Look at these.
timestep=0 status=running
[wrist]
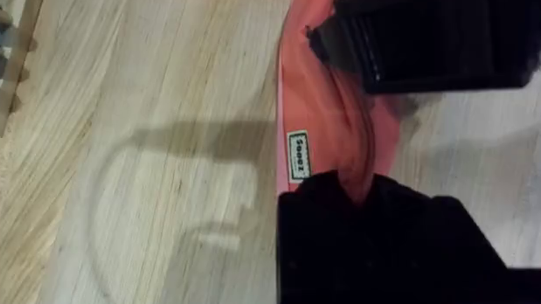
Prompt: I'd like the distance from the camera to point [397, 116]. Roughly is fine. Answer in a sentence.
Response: It's about 27 cm away.

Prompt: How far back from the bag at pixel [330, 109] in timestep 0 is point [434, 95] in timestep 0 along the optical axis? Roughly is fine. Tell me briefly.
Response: About 9 cm.

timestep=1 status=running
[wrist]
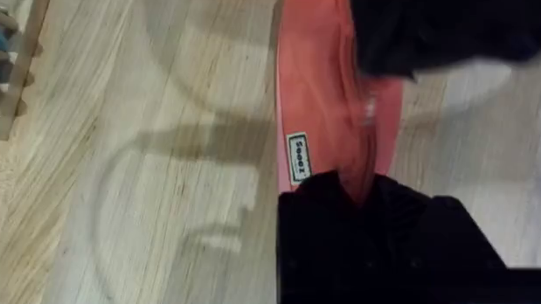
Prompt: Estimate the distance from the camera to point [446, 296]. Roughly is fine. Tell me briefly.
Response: Approximately 10 cm.

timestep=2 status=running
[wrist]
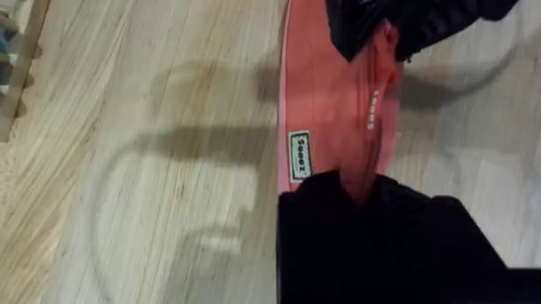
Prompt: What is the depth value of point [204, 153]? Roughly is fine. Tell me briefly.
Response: Depth: 26 cm.

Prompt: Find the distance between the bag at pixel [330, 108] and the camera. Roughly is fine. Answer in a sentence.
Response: Its depth is about 19 cm.

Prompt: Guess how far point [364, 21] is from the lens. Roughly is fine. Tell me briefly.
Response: 16 cm or so.

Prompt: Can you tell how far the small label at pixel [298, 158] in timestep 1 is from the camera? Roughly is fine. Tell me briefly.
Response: Roughly 23 cm.

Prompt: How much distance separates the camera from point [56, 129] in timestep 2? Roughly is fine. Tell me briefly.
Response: Maybe 26 cm.

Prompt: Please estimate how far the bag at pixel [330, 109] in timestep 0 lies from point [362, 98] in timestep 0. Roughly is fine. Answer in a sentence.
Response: I get 2 cm.

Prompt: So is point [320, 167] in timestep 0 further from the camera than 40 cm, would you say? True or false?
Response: False.

